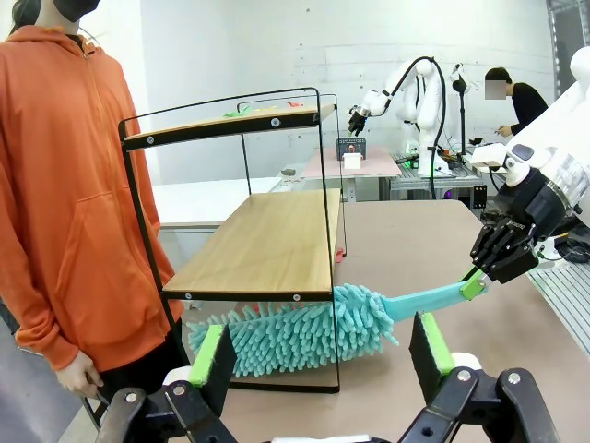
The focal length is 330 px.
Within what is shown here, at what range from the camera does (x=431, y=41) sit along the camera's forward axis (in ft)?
9.77

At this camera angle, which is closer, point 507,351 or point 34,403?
point 507,351

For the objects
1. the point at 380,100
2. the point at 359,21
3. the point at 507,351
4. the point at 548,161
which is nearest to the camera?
the point at 548,161

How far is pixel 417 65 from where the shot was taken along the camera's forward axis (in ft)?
5.55

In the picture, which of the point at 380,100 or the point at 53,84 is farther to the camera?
the point at 380,100

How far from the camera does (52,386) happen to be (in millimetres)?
1324

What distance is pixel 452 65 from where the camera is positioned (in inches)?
119.18

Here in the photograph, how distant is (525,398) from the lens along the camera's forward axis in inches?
2.78

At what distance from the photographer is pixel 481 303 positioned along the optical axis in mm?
526

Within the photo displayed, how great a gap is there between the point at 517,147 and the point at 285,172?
2444mm

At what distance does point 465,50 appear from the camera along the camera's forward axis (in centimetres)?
293.8

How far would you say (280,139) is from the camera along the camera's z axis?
11.449ft

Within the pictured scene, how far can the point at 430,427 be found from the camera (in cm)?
7.1

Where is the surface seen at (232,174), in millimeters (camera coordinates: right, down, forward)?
(-563, -458, 2917)

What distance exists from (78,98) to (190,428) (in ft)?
2.00

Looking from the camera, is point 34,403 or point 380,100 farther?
point 380,100

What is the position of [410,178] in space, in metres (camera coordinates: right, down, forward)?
(0.690, -0.288, 1.922)

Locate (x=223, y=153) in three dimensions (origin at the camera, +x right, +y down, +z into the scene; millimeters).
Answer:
(-613, -615, 2738)

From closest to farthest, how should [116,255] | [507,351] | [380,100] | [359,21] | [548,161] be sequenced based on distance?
[548,161] < [507,351] < [116,255] < [380,100] < [359,21]

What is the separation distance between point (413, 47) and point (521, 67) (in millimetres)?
1314

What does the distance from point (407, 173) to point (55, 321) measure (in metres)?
1.97

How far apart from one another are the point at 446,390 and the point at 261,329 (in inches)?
13.96

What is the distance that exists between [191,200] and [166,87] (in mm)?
1094
